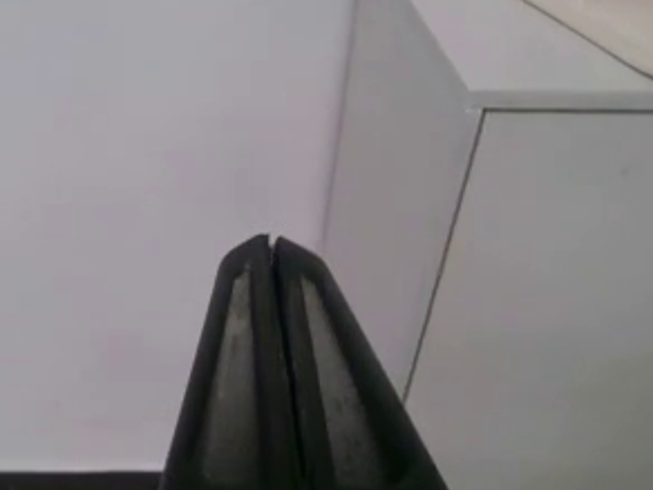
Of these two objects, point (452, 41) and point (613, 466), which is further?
point (613, 466)

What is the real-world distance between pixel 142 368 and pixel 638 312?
49.3 cm

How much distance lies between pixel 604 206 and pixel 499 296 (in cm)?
6.7

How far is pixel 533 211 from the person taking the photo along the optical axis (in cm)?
37.3

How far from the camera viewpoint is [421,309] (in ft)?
1.322

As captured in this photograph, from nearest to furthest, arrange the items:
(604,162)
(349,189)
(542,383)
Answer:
(604,162) < (542,383) < (349,189)

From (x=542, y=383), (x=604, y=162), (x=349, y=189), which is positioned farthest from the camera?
(x=349, y=189)

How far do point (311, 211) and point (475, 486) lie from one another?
0.273 metres

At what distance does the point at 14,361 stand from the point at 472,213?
54.3 centimetres

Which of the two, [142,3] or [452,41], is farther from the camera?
[142,3]

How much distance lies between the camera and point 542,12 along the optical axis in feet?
1.367

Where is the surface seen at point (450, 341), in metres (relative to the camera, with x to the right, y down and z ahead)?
(0.067, 0.054, 0.417)

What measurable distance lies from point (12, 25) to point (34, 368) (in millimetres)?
361

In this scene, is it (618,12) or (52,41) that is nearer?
(618,12)

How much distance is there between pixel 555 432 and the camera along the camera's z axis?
489mm

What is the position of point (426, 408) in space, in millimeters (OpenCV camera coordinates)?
(58, 99, 450)

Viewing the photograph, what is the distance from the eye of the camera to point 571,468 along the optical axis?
0.519 meters

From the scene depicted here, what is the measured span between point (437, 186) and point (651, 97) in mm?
98

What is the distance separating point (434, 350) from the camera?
42.0cm

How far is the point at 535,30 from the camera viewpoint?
39.2cm

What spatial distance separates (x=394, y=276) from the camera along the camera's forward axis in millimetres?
450

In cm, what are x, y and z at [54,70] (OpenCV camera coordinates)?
(-21.3, -13.7, 55.5)

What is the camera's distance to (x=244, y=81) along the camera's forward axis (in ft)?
1.923
